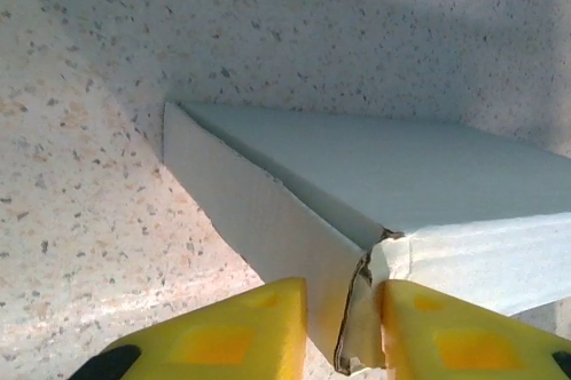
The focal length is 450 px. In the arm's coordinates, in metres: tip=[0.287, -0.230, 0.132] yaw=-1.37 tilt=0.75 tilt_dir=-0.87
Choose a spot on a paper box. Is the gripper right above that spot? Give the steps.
Paper box: at (430, 192)
Where the gripper would land: (339, 301)
Error right in the image ≈ 0.041 m
Error up in the image ≈ 0.015 m
Image right, in the arm's axes = (cos(yaw), sin(yaw)) = (cos(-1.37), sin(-1.37)) = (0.199, -0.980)
Image up, in the arm's axes = (-sin(yaw), cos(yaw)) = (0.980, 0.199)
Move = error right × image right + error up × image up = 0.041 × (0.199, -0.980) + 0.015 × (0.980, 0.199) = (0.023, -0.037) m
Goal = tip + move = (0.287, -0.230) + (0.023, -0.037) = (0.310, -0.267) m
Length of the move = √(0.023² + (-0.037)²) = 0.044 m
Lined up (within 0.02 m)? 0.044 ≥ 0.02, so no
